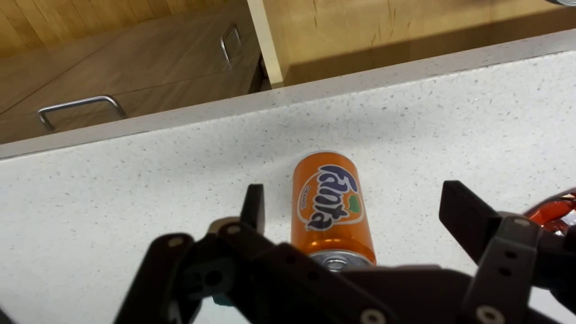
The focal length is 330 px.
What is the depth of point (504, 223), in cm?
11.2
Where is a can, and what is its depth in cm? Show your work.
Position in the image: (326, 198)
Edge pixels: (291, 220), (364, 205)
Size in the image = √((364 − 291)² + (220 − 205)²) = 75 px
Actual size ≈ 5.4 cm
Depth = focal length × actual size ÷ size in the image = 330 × 5.4 ÷ 75 = 23.8 cm
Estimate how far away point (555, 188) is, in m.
0.29
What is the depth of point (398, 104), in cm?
25.0
